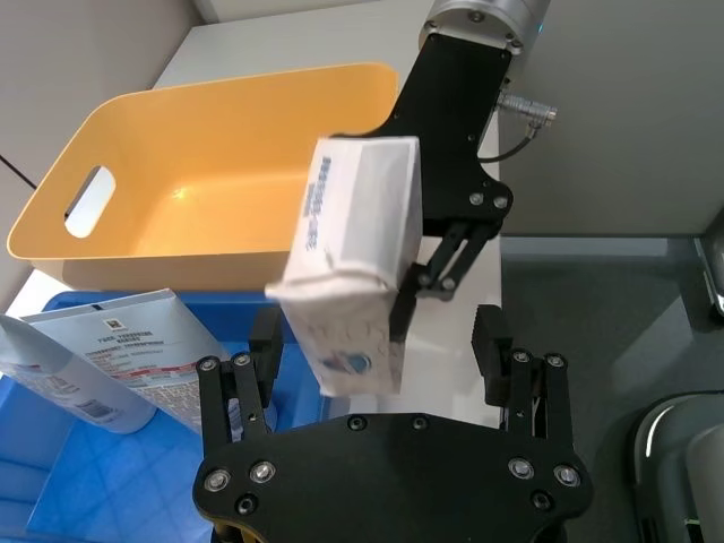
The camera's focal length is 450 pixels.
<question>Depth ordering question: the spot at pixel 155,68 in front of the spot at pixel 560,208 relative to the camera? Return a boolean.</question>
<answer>true</answer>
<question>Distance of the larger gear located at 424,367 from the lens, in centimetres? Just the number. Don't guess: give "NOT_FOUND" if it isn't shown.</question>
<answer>NOT_FOUND</answer>
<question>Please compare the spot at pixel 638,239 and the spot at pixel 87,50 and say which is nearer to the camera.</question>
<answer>spot at pixel 87,50</answer>
